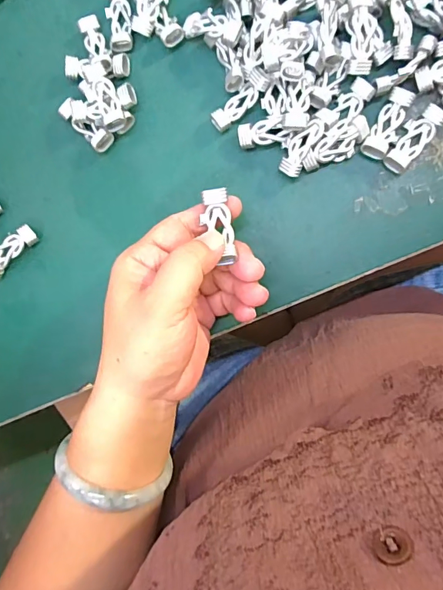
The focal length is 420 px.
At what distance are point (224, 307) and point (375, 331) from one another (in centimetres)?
10.9

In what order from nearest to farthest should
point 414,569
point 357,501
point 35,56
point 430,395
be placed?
point 414,569 → point 357,501 → point 430,395 → point 35,56

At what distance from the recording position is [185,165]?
28.2cm

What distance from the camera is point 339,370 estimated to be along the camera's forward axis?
0.275 meters

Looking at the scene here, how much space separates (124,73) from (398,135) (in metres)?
0.188

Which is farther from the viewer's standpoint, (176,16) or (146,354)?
(176,16)

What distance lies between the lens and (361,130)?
0.257 meters

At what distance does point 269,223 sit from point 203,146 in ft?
0.229

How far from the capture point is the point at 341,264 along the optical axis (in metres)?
0.270

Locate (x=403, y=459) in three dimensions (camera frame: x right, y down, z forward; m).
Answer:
(0.072, 0.065, 0.171)

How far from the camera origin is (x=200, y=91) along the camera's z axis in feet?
0.921

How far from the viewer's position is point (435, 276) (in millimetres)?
384

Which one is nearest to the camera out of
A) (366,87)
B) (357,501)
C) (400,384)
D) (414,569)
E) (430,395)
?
(414,569)

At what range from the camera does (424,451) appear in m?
0.170

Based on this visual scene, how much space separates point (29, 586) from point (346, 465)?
194mm

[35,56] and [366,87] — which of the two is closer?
[366,87]

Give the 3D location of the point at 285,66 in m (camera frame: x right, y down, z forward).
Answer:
(0.040, -0.144, 0.256)

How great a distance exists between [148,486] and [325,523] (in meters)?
0.114

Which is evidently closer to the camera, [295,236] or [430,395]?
[430,395]

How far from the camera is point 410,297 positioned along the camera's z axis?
1.205 feet

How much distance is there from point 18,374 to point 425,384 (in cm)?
26.1

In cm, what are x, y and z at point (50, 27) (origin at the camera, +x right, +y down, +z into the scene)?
(-12.4, -19.5, 29.4)

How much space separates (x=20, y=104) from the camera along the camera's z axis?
0.984 feet
